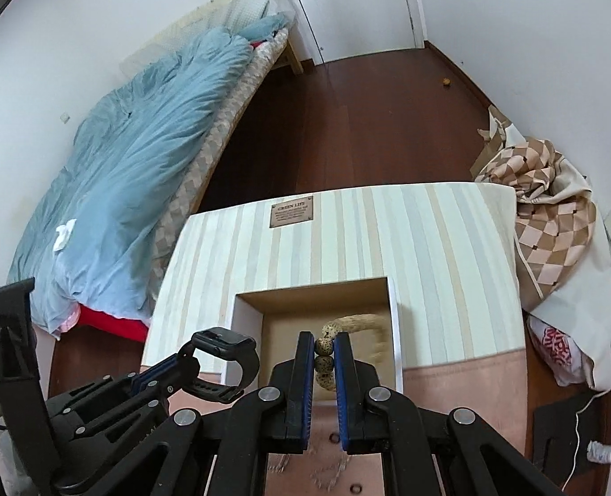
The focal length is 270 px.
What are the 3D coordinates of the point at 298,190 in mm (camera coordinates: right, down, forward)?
(-32, -241, 1138)

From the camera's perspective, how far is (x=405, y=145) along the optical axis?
1090 mm

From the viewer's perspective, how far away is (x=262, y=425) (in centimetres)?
6.4

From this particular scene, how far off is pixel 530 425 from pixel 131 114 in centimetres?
229.3

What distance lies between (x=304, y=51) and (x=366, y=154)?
4.717 ft

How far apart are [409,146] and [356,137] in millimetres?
262

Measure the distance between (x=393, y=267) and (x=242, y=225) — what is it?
265 millimetres

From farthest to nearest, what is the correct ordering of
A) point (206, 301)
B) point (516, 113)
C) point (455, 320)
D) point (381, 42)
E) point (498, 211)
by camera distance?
point (381, 42)
point (516, 113)
point (206, 301)
point (498, 211)
point (455, 320)

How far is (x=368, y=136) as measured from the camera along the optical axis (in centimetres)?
119.5

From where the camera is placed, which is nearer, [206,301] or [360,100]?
[206,301]

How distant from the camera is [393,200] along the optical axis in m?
0.390

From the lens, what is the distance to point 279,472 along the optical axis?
0.240 meters

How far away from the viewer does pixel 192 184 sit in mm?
659

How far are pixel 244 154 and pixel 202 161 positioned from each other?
2.619 ft

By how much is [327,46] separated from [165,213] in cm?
203.6

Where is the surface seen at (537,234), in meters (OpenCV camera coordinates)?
(0.575, -0.048, 0.504)

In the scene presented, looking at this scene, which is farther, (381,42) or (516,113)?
(381,42)

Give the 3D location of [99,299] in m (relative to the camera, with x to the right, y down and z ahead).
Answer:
(-0.411, 0.090, 0.427)

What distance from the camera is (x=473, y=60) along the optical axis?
996 millimetres

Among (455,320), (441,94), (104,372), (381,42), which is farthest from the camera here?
(381,42)

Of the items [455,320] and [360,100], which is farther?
[360,100]

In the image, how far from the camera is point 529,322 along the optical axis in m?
0.511

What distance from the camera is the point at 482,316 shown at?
10.28 inches
